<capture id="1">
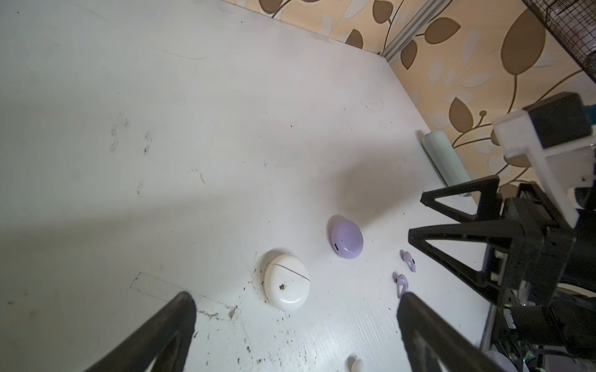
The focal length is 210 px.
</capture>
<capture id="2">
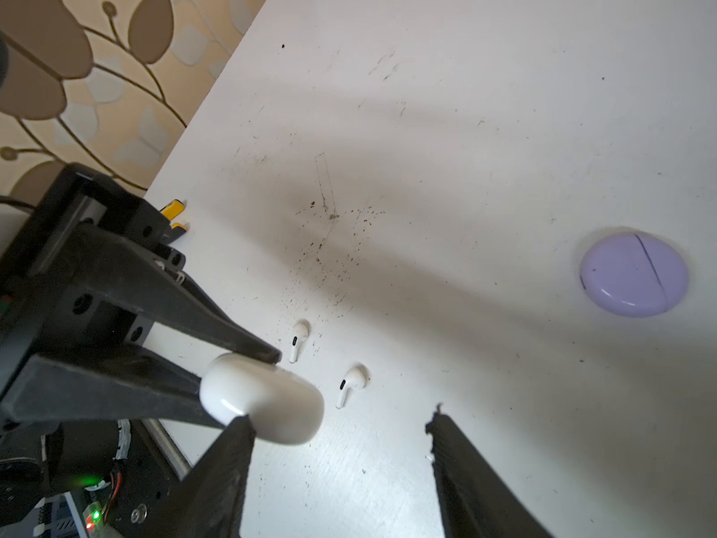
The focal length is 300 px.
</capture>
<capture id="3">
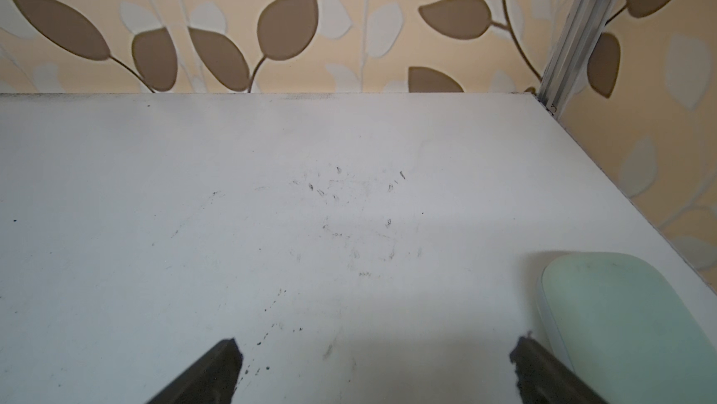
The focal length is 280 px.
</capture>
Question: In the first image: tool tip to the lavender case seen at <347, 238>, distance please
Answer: 20.6 centimeters

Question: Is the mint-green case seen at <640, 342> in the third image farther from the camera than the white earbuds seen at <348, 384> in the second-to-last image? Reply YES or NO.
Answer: NO

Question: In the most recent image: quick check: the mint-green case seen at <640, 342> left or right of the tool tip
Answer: right

